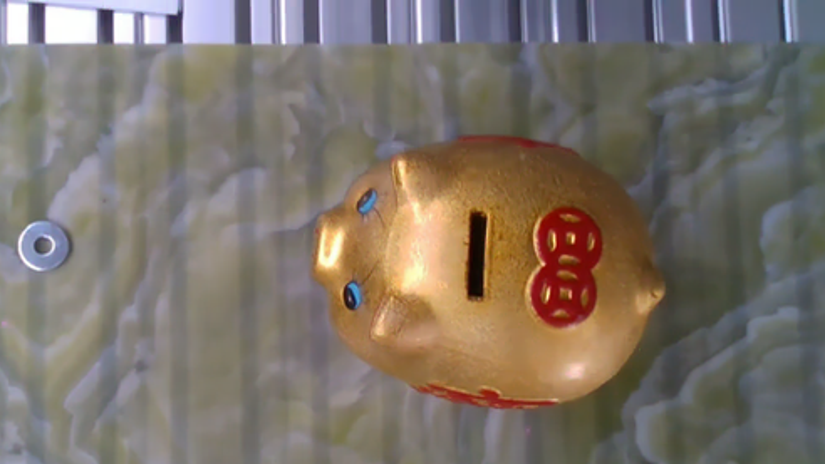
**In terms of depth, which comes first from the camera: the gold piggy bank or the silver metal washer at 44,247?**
the gold piggy bank

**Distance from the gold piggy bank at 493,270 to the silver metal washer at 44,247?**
about 0.260 m

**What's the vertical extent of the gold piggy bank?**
about 0.124 m

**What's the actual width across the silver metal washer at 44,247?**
about 0.028 m

